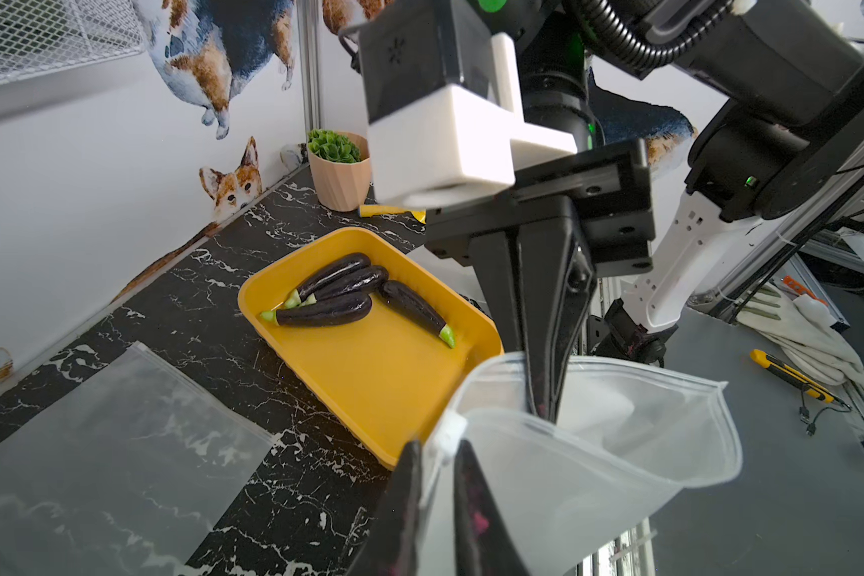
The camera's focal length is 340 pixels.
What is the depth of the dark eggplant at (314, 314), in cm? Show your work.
Actual span ≈ 14.0 cm
Opposite edges: (276, 323), (371, 303)
Span in pixels = √((371 - 276)² + (323 - 303)²) = 97 px
Depth = focal length × actual span / span in pixels = 340 × 14.0 / 97 = 49.1 cm
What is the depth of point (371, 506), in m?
0.392
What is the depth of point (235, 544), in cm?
34.7
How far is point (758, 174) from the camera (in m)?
0.304
